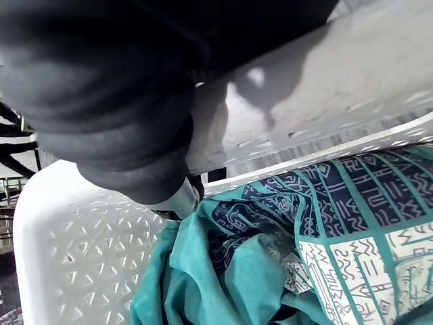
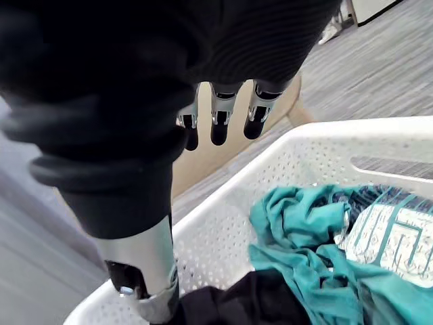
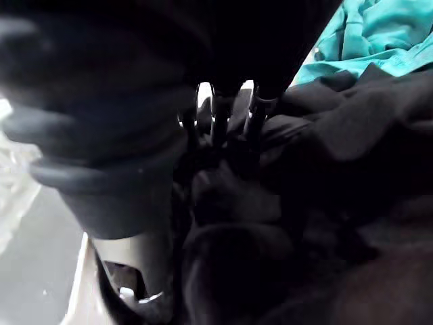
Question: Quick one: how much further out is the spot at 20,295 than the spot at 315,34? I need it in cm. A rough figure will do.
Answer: 13

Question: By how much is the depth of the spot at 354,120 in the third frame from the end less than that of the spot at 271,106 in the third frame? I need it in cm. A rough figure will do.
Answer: 3

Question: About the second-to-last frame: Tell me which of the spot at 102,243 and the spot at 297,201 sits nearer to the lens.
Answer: spot at 102,243

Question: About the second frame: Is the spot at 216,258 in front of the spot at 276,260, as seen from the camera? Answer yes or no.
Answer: No.

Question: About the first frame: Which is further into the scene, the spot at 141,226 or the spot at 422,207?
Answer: spot at 141,226

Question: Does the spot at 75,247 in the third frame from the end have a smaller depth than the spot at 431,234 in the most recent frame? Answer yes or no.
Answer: No.

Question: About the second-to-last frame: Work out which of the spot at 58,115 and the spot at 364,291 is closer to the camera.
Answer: spot at 58,115

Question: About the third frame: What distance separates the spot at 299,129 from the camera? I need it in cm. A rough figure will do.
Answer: 12

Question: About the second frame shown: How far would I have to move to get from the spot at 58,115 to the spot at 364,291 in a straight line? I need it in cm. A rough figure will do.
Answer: 23

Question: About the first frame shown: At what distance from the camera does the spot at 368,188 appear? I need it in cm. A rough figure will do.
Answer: 12

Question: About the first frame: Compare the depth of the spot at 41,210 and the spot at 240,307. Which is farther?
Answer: spot at 240,307

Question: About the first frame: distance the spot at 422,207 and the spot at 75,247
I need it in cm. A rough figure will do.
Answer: 21

